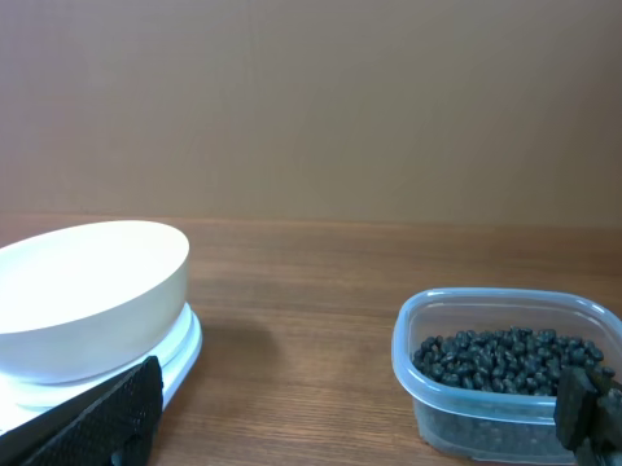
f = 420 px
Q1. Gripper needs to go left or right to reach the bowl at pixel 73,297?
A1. left

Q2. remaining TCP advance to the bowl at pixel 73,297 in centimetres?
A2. 24.6

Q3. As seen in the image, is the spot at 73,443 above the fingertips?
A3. no

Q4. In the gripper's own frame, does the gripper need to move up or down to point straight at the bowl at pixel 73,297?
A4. down

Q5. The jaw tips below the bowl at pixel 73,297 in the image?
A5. yes

